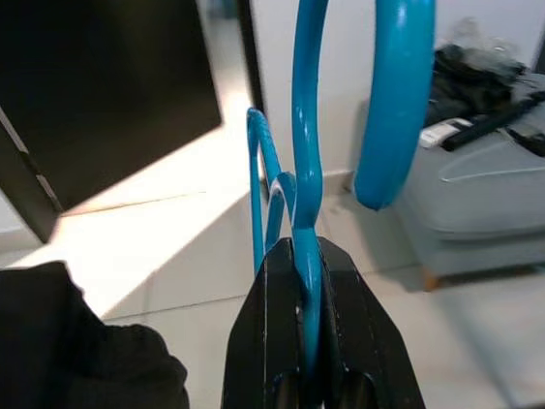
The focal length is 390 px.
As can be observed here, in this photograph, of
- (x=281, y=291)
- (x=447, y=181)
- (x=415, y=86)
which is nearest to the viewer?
(x=415, y=86)

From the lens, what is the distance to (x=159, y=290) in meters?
1.012

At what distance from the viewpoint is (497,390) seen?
0.762m

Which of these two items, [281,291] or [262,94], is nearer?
[281,291]

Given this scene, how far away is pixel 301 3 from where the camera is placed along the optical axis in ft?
0.251

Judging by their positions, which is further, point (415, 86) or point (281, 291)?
point (281, 291)

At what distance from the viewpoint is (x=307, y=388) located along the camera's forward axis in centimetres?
7.0

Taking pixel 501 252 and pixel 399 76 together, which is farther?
pixel 501 252

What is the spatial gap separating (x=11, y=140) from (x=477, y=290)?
1274 mm

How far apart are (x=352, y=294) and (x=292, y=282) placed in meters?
0.012

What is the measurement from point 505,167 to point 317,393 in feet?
2.628

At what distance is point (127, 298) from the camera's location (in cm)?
100.5

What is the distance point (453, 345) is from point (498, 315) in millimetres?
127

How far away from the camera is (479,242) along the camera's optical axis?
29.50 inches

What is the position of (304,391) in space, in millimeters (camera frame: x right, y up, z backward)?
(6, -33, -70)

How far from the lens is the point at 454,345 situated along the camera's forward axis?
82.1 cm

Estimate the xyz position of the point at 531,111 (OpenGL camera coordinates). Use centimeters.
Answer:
(55.0, 19.6, -82.3)

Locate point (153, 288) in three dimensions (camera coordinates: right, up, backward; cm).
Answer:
(-30.9, -21.7, -101.7)

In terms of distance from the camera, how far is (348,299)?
74mm

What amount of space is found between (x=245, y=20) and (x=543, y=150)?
2.258 feet

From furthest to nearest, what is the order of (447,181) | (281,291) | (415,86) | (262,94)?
1. (262,94)
2. (447,181)
3. (281,291)
4. (415,86)

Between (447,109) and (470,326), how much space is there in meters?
0.469

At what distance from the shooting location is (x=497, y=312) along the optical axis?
0.855 m
